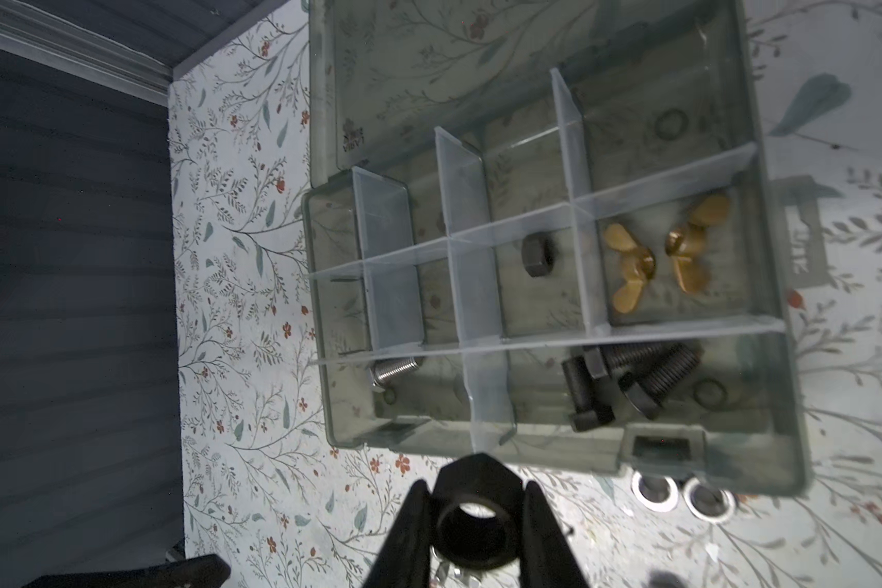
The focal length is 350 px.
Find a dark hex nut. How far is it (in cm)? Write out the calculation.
Pixel: (479, 542)
Opposite edges: (434, 507), (521, 515)
Span in pixels = sqrt((521 - 434)^2 + (515 - 507)^2) = 87 px
Actual span: about 2.1 cm
Distance = focal length * actual span / span in pixels = 350 * 2.1 / 87 = 8.4 cm
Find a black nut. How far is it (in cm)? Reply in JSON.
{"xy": [538, 248], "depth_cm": 21.1}
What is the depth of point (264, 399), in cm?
41.7
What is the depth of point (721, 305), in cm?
18.6
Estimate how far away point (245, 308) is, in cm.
43.1
